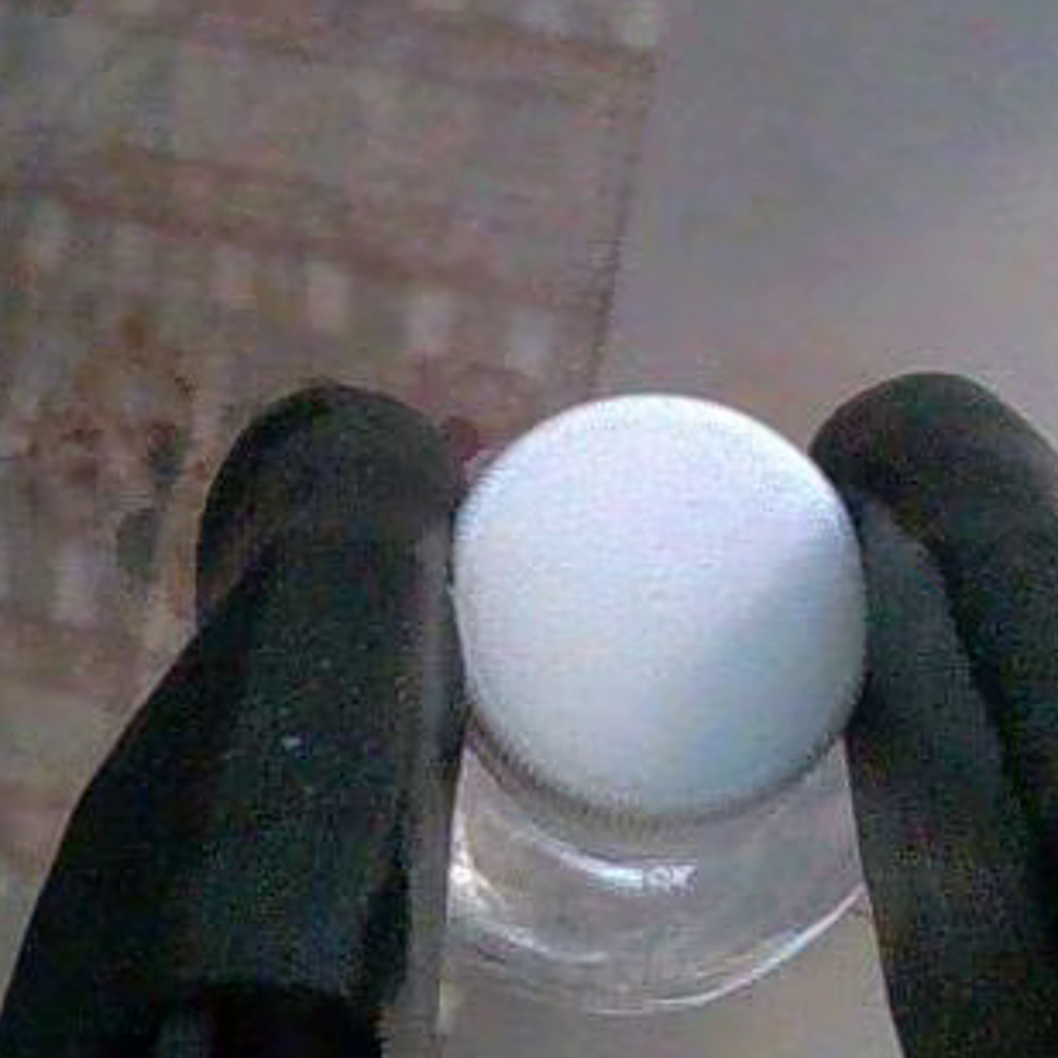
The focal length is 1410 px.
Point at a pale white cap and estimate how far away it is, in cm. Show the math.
Location: (657, 565)
Edge pixels: (659, 396), (659, 819)
Apparent size = 819 - 396 = 423 px
Actual size ≈ 2.6 cm
Depth = focal length × actual size / apparent size = 1410 × 2.6 / 423 = 8.7 cm
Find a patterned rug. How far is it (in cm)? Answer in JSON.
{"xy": [276, 25], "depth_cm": 70.7}
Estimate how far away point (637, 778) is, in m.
0.084
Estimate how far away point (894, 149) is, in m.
0.665
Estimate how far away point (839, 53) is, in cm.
66.7
